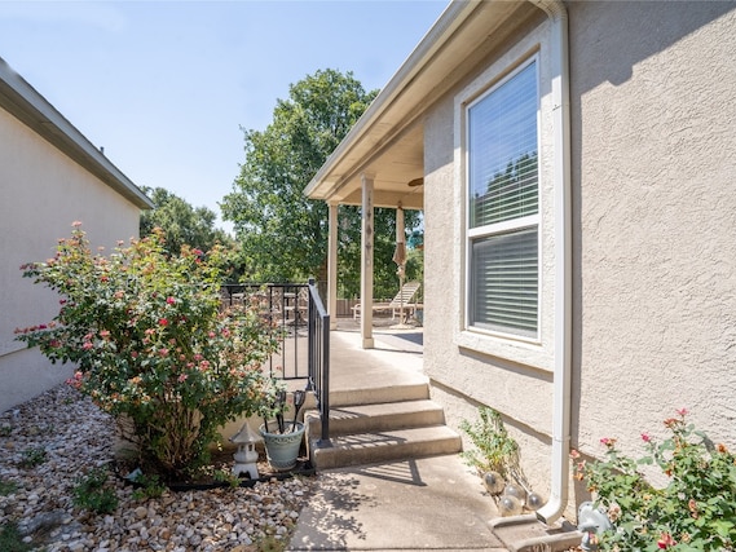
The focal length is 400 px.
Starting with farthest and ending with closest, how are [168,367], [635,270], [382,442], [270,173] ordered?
[270,173]
[382,442]
[168,367]
[635,270]

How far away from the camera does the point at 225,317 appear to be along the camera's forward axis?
3259mm

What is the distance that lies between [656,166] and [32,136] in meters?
6.77

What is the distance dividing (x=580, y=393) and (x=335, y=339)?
4822 mm

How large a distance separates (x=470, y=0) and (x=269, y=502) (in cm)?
373

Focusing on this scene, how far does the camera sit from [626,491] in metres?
1.88

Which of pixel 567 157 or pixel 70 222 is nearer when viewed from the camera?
pixel 567 157

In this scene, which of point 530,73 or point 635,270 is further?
point 530,73

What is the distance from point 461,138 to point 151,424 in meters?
3.43

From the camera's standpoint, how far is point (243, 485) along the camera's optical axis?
9.74ft

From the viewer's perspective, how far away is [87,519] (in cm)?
244

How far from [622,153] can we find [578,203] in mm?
360

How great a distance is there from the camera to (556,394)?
2.48 m

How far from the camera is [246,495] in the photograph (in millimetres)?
2825

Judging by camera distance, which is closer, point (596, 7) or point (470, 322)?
point (596, 7)

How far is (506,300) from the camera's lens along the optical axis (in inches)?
123

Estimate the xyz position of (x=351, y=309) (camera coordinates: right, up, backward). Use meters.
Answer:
(-0.61, -1.16, -13.78)

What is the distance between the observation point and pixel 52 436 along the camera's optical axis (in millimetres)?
3810

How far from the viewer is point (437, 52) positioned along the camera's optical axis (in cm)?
333

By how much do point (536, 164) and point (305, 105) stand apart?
1548cm

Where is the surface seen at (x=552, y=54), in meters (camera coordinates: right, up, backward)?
(1.17, 1.41, -2.57)

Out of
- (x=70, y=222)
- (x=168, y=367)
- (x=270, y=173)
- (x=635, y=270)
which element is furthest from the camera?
(x=270, y=173)

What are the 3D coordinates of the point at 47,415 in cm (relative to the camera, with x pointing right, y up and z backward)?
(-369, -160, -437)
